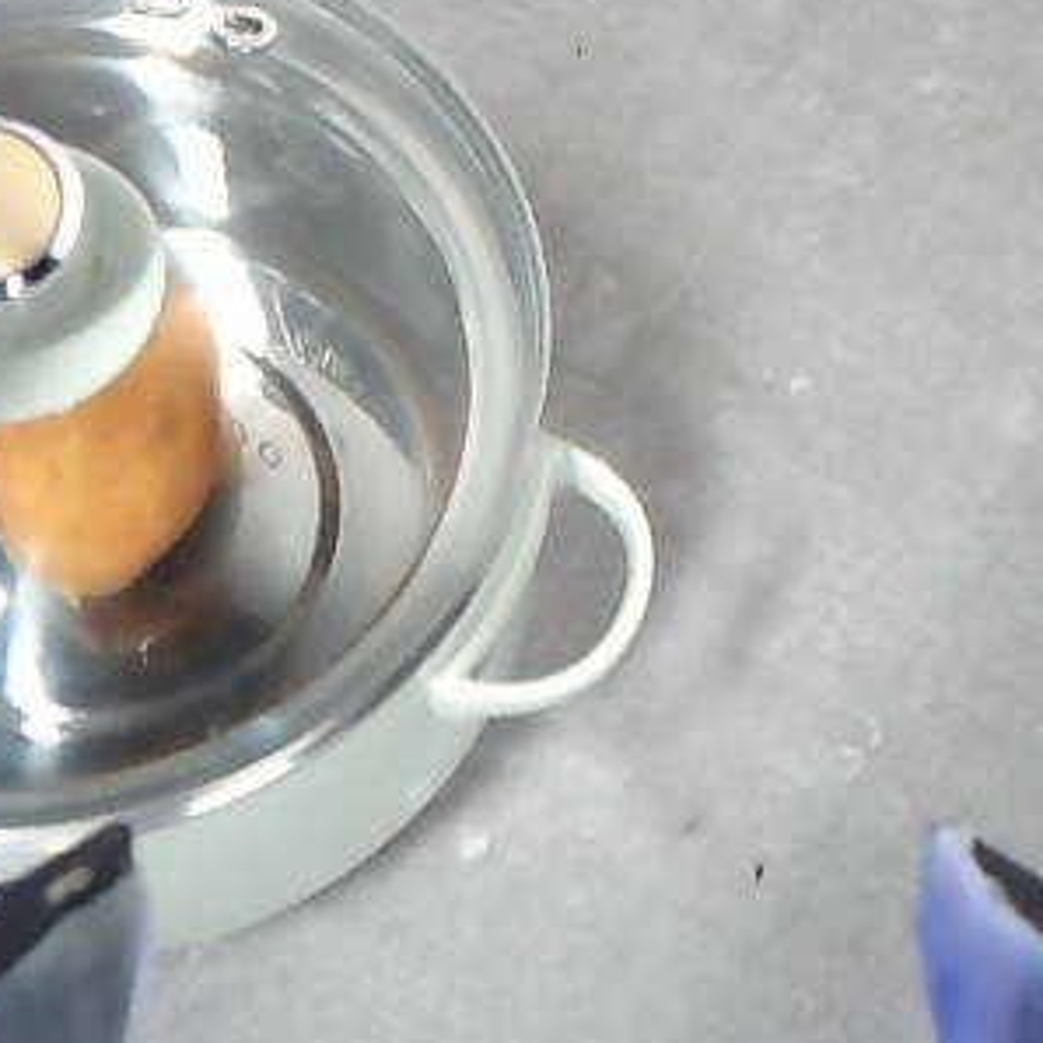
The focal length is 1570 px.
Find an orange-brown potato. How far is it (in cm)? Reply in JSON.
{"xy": [96, 484], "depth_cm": 39.2}
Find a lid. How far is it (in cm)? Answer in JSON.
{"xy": [15, 397], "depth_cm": 32.8}
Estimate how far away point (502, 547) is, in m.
0.360
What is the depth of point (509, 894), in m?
0.464
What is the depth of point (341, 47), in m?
0.389
